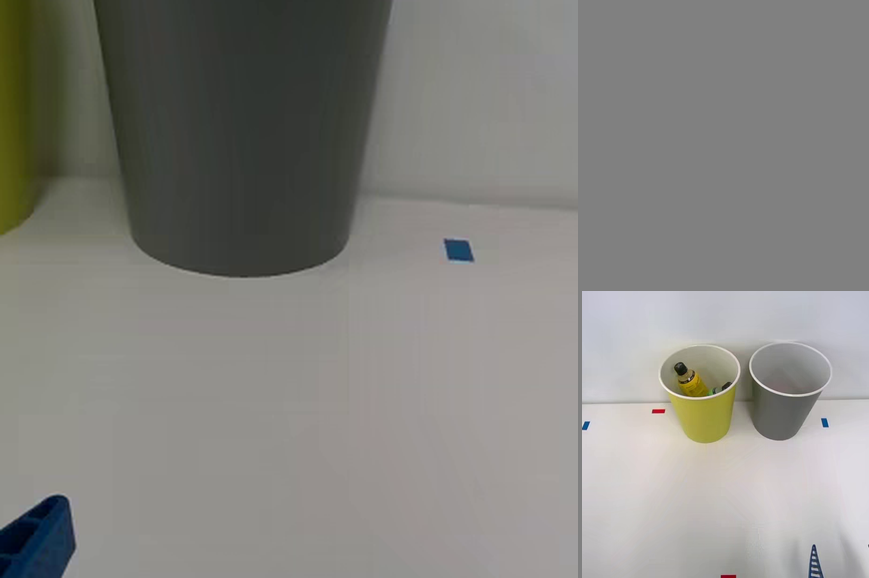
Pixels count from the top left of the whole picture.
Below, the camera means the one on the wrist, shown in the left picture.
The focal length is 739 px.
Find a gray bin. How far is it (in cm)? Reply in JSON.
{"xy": [245, 72], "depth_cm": 40.4}
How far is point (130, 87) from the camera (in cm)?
42.8
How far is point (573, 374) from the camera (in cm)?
40.3
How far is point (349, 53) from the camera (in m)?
0.427
